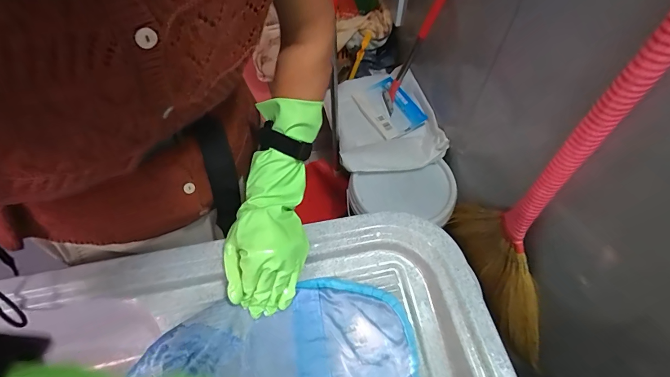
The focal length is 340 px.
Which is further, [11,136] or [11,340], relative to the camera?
[11,340]

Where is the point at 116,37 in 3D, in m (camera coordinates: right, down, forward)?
(-0.115, -0.080, 0.181)

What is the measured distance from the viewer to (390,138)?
3.517 ft

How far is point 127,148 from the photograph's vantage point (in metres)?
0.24

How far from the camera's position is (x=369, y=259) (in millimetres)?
443

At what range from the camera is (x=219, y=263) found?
41.3 centimetres

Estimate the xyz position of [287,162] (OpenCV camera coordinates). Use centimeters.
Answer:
(-5.6, -3.1, 40.2)

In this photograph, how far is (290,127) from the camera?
393mm

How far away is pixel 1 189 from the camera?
21.6 cm

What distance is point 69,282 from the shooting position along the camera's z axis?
39.7 centimetres

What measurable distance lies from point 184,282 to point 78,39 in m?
0.32

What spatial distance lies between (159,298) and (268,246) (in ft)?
0.54

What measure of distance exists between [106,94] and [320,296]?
309mm

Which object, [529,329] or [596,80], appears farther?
[529,329]

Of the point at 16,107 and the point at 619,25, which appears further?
the point at 619,25

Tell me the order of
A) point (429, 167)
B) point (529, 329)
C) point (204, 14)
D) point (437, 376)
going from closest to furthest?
point (204, 14)
point (437, 376)
point (529, 329)
point (429, 167)

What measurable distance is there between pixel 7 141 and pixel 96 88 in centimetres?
5.2

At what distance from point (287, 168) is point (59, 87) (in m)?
0.25

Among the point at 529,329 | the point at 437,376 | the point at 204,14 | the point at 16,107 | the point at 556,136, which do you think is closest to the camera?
the point at 16,107

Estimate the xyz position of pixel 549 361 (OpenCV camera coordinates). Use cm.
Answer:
(48.6, 39.3, 77.5)

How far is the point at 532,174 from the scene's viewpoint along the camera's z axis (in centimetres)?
66.4

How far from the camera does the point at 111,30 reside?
17.7cm

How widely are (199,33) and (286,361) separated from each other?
1.140ft
